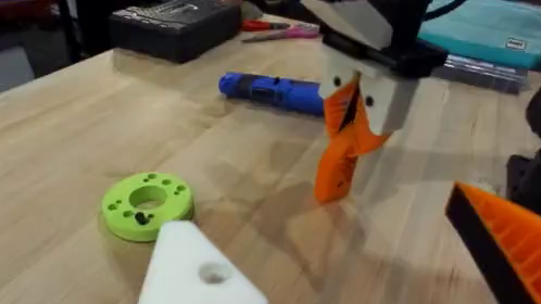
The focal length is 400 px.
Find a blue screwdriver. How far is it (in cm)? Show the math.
Position in the image: (272, 90)
Edge pixels: (269, 104), (273, 77)
Size in the image = sqrt((273 - 269)**2 + (104 - 77)**2) = 27 px
Physical size ~ 4.1 cm
Depth = focal length * physical size / size in the image = 400 * 4.1 / 27 = 60.7 cm
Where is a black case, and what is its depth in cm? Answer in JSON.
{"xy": [174, 25], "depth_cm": 70.4}
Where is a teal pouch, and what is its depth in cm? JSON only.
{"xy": [487, 28], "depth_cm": 72.3}
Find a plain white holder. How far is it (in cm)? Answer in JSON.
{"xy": [198, 294], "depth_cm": 9.6}
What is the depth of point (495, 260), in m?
0.139
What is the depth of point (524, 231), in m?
0.130
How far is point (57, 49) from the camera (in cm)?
292.4
